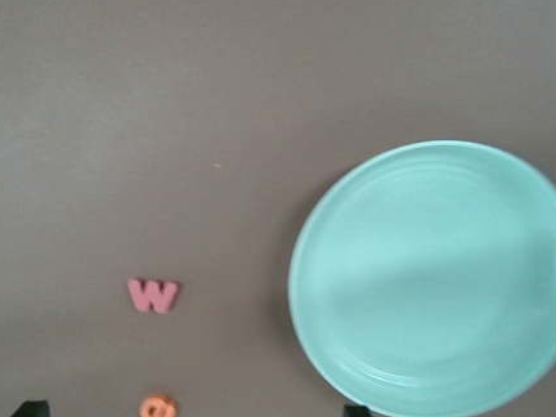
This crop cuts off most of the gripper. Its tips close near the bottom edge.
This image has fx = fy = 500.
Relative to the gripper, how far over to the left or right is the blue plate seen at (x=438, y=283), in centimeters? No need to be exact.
16 cm to the right
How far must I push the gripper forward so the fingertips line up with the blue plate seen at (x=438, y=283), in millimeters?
193 mm
